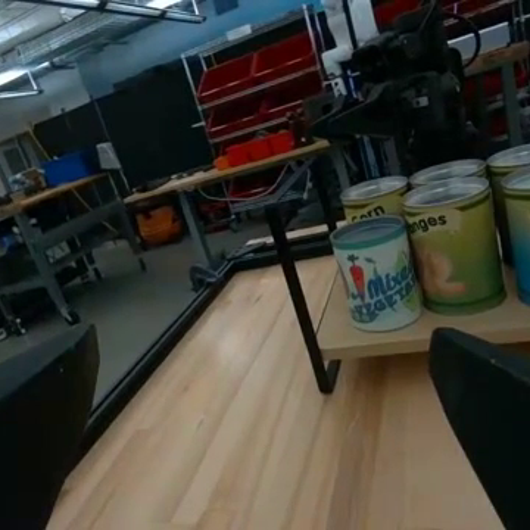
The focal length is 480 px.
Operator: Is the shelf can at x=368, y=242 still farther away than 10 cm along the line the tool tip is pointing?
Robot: yes
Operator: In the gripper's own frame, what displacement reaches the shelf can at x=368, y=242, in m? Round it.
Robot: right: 0.10 m, down: 0.06 m and forward: 0.28 m
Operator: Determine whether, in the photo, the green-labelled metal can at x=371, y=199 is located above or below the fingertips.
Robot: above
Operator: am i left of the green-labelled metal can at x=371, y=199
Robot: yes
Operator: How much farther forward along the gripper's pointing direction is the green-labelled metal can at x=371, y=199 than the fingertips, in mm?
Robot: approximately 364 mm
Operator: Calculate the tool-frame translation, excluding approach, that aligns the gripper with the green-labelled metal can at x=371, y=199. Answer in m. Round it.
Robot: right: 0.12 m and down: 0.04 m
